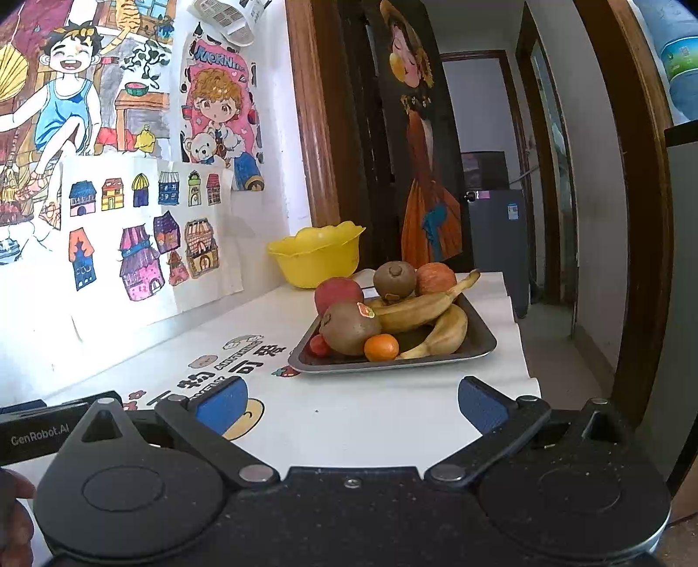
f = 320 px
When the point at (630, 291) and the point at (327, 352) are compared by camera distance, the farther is the point at (630, 291).
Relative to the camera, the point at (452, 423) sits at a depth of 8.2 in.
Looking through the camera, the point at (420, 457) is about 7.2 in away.
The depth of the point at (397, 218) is 42.5 in.
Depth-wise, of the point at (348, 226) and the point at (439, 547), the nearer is the point at (439, 547).
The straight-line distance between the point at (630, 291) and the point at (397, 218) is 32.2 in.
